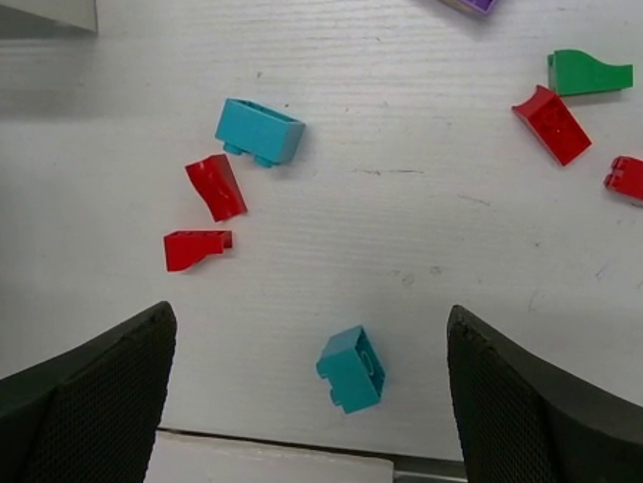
Does the green lego seen at <576, 75> come in wider than 3 cm? Answer yes or no.
Answer:
No.
Tell me which way the green lego seen at <576, 75> should move sideways to be centred in the frame.
Answer:
Left.
